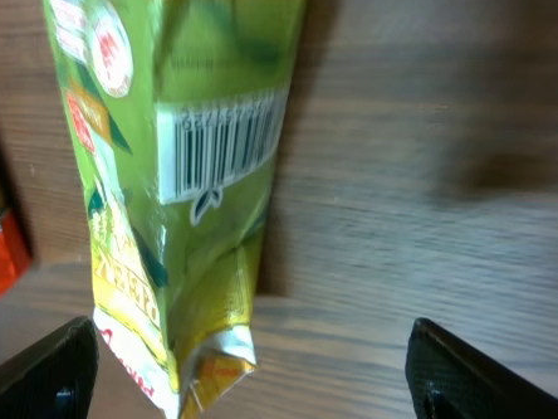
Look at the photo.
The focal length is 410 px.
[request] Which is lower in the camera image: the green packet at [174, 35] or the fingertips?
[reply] The fingertips
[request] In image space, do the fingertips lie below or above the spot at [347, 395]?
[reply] Above
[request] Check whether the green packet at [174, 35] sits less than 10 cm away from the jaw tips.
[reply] Yes
